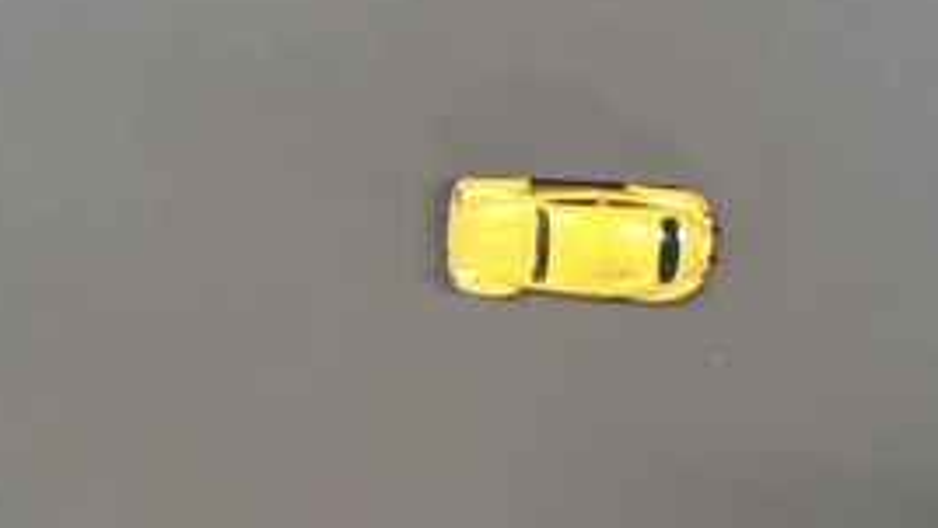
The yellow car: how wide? Somewhere near 44mm.
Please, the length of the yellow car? 103mm end to end.
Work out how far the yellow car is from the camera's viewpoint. The depth is 531mm.
